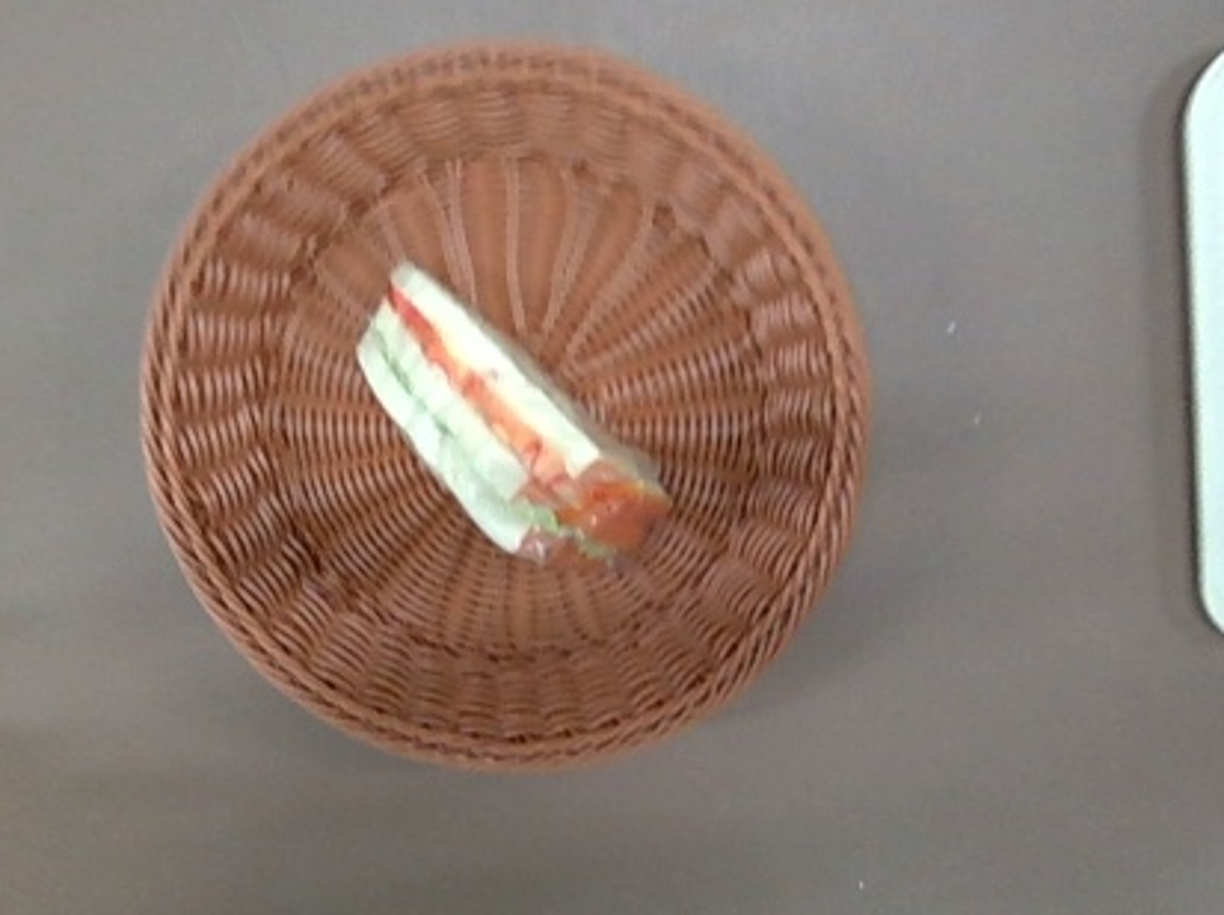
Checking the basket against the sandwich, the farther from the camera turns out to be the basket.
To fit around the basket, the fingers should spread 29.0 cm.
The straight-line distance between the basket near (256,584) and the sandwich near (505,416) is 15.6 cm.
